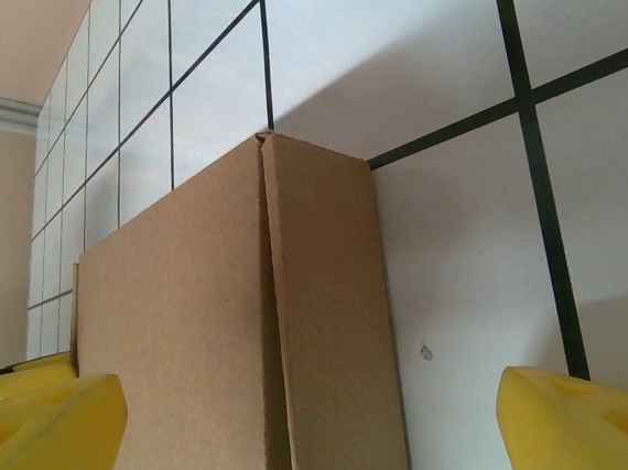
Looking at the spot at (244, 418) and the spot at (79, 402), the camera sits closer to the spot at (79, 402).
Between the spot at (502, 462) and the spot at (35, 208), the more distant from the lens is the spot at (35, 208).
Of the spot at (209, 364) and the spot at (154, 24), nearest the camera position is the spot at (209, 364).
